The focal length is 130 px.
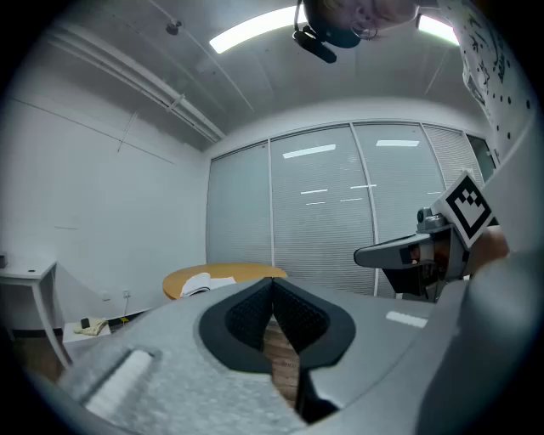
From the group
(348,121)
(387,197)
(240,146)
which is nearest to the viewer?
(387,197)

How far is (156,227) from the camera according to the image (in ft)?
4.534

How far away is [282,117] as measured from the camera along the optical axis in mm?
1684

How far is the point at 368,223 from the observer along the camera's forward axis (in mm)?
1147

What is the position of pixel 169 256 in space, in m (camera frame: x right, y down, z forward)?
(-1.408, 0.552, 1.476)

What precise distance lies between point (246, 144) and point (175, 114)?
3.933 ft

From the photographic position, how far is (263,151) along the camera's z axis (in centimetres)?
173.6

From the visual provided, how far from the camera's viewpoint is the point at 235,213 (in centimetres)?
174.4

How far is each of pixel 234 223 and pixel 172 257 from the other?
102.7 cm

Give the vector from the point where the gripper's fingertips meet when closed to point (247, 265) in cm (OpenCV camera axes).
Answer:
(-26.6, 49.4, 125.8)

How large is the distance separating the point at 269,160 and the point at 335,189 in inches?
37.13

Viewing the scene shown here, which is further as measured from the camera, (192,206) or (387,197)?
(192,206)

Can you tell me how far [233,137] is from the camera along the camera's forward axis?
1.998 m

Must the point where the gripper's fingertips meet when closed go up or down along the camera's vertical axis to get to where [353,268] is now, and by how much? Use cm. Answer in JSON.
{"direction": "down", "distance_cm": 47.9}

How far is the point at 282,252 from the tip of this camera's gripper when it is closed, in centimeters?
137.7

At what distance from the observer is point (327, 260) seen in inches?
49.11

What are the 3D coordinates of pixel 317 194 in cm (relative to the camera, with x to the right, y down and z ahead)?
(52.1, -24.3, 138.0)

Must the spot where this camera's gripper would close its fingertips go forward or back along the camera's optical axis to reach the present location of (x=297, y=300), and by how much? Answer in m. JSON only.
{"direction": "back", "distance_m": 0.032}

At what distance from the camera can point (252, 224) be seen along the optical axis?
1.626 metres

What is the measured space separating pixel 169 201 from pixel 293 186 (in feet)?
5.777

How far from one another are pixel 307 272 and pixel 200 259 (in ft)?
5.367

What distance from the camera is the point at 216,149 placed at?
82.83 inches

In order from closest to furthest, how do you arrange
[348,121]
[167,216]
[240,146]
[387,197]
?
1. [387,197]
2. [348,121]
3. [167,216]
4. [240,146]

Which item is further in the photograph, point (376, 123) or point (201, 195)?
point (201, 195)

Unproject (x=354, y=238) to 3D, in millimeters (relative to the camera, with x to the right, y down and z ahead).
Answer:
(857, 225, 1182)

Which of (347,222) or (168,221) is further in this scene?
(168,221)

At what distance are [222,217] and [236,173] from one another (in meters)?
0.685
